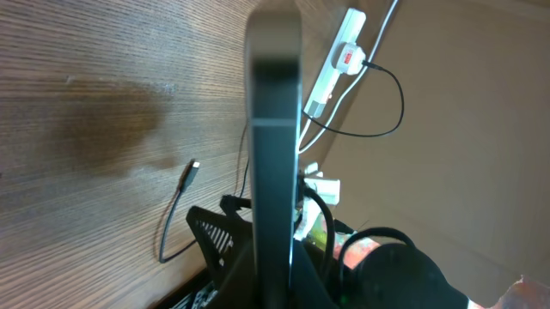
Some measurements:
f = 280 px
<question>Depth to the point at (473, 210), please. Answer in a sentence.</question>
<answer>The point at (473, 210) has a depth from the camera of 81.5 centimetres.</answer>
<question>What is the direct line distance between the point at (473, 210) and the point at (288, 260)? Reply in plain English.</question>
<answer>Straight-line distance, the point at (473, 210) to the point at (288, 260): 96.1 centimetres.</answer>
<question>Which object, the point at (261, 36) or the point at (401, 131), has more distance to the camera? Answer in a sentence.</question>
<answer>Of the point at (261, 36) and the point at (401, 131), the more remote from the camera is the point at (401, 131).</answer>
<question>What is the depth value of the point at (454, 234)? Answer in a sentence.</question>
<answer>The picture puts the point at (454, 234) at a depth of 84.9 centimetres.</answer>
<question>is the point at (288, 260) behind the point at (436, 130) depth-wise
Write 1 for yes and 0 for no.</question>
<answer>0</answer>
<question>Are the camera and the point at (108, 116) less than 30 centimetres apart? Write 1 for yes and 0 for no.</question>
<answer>1</answer>
